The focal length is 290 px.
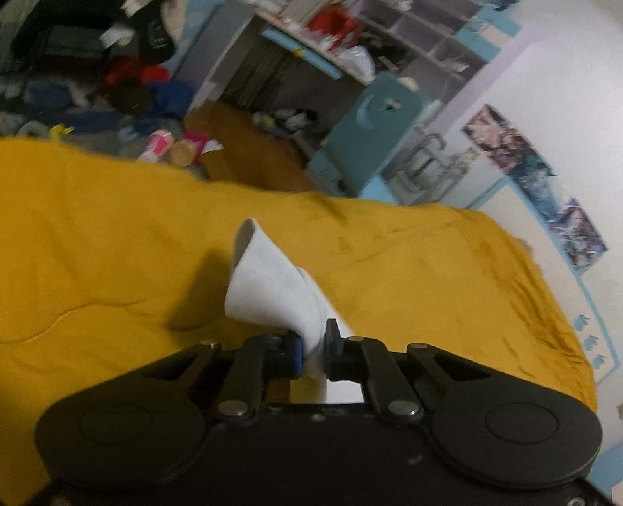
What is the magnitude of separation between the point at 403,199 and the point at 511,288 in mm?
696

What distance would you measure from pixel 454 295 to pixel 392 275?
263 mm

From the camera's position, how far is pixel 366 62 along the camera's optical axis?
1509 millimetres

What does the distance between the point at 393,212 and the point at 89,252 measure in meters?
0.521

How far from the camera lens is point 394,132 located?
81.6 cm

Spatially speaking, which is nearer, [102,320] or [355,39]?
[102,320]

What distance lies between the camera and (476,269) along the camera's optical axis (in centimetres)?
89.4

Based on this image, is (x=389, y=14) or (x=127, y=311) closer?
(x=127, y=311)

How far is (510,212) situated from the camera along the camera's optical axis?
1.438m

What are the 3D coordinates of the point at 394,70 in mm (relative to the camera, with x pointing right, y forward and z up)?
(509, 1676, 1267)

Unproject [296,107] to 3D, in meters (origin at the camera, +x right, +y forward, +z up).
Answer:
(-0.191, 2.076, 1.148)

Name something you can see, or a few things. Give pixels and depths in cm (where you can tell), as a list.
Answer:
- bed (97, 241): 14.2 cm
- sleeve (269, 288)

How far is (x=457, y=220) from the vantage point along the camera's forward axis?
1.089m

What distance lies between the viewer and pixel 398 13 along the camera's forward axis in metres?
1.450

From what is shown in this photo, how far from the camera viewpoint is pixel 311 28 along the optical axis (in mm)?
1507

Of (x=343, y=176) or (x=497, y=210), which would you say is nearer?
(x=343, y=176)

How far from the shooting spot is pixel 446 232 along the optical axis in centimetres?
85.4

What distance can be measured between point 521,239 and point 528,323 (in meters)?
0.572
